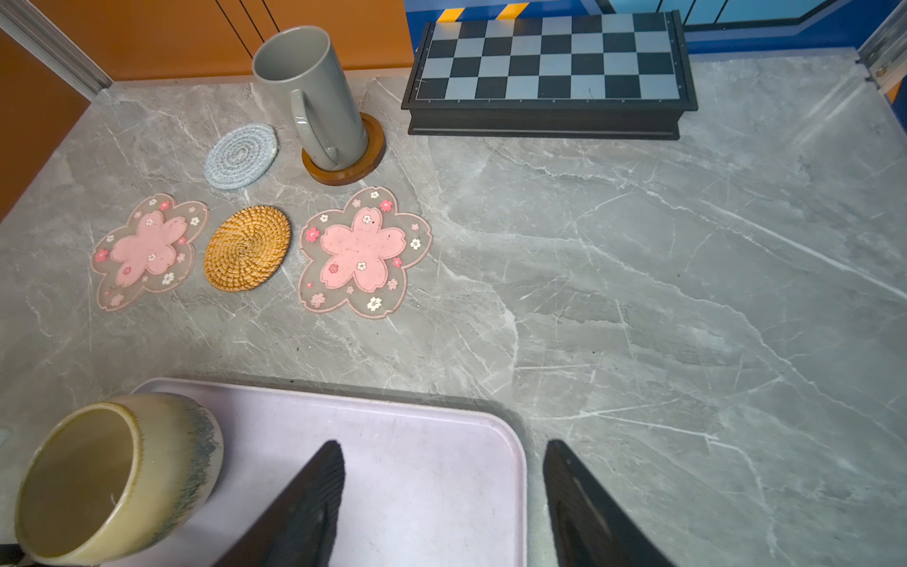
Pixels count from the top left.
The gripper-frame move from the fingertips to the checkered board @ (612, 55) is 192 mm right, 137 mm up and 375 mm forward.
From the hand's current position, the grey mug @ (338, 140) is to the left.
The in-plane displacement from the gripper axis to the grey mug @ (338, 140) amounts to 123 mm left and 56 mm up.
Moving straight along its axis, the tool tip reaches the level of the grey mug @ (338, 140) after 323 mm.
